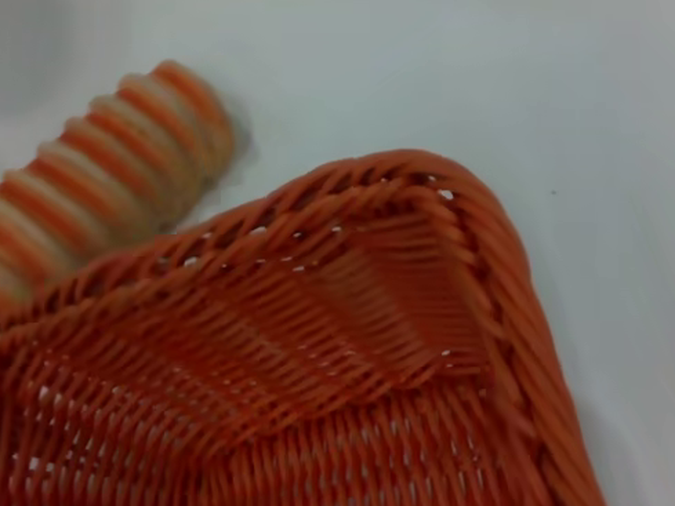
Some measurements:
What's the z-distance of point (198,138) from the camera (centimeters)? Answer in a sentence. That's 37.5 cm.
Please tell me the depth of the bread seen at (77,181) as seen from the camera. Measure in centimeters. Tell me briefly. Close to 34.9 cm.
What distance separates point (29,62) from the camera (centimeters)? Tell me briefly. Maybe 44.9 cm.
Quick one: depth of point (445,119) (centimeters)? Tell me briefly. Maybe 40.2 cm.
Distance of point (674,246) from the lens (centimeters)? Tell me briefly. Maybe 36.9 cm.
